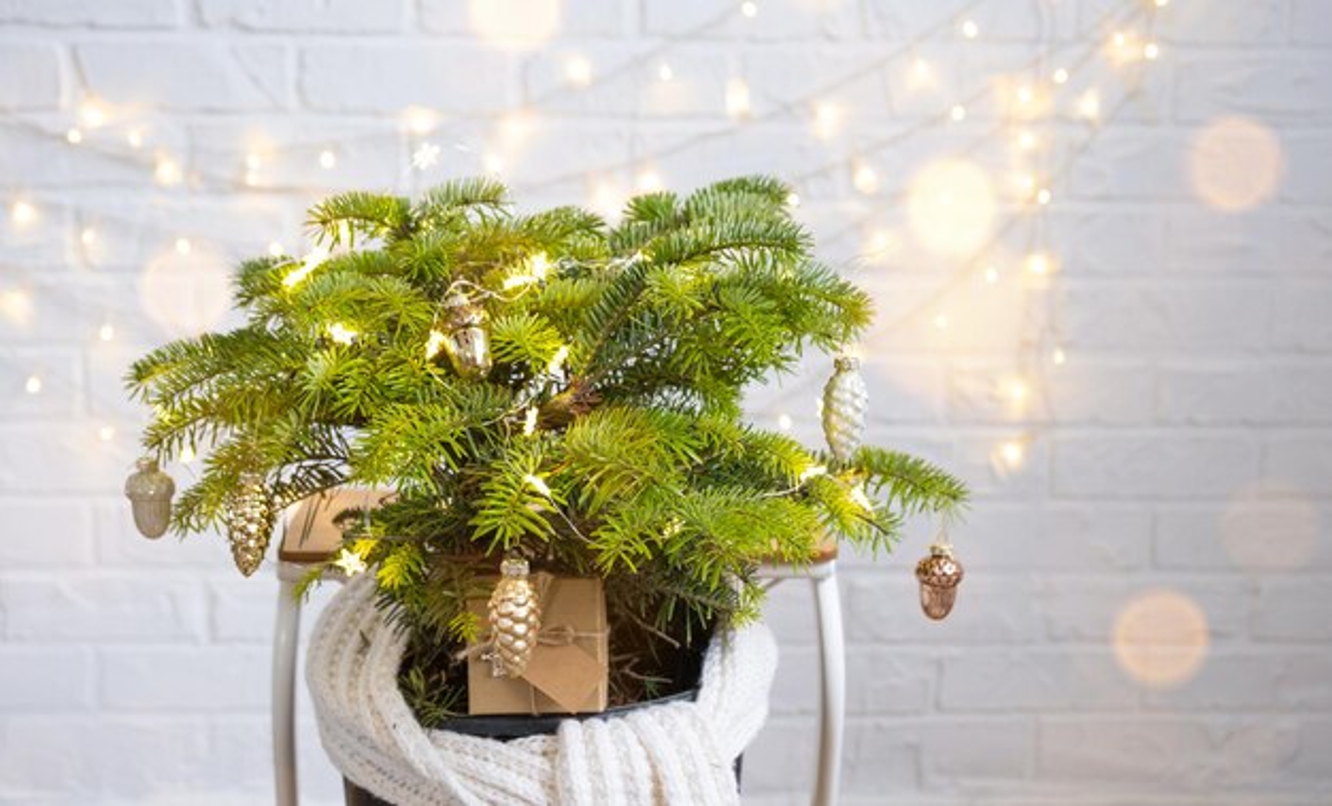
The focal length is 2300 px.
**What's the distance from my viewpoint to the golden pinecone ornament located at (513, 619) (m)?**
1.36 m

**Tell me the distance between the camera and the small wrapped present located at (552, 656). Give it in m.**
1.41 m

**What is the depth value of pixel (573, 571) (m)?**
1.47 m

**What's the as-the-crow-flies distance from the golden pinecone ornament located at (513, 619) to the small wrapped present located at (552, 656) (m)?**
0.06 m

